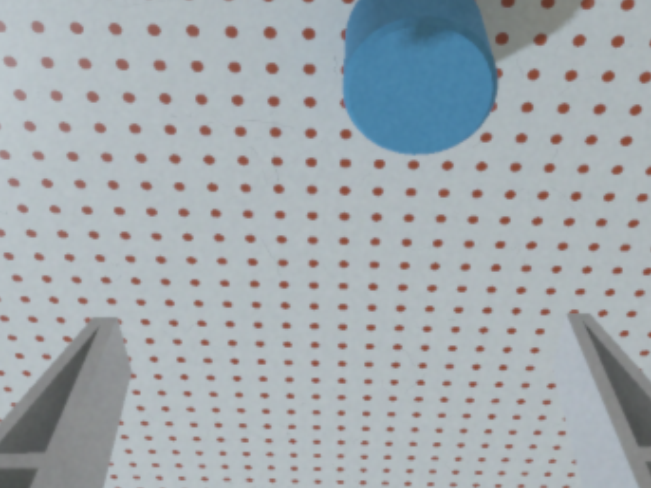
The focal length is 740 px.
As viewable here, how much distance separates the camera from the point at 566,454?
250 millimetres

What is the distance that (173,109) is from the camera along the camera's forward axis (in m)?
0.169

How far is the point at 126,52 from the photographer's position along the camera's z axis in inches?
6.31

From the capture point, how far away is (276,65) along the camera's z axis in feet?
0.527

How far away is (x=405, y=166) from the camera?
0.176 meters

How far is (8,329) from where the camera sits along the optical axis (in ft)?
0.721

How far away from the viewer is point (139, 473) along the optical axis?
0.267 metres

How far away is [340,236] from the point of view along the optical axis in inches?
7.53

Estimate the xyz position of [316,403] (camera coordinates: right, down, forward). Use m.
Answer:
(-0.003, 0.051, 0.237)

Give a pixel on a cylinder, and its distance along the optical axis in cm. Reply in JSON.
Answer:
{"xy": [418, 63], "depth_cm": 13.2}
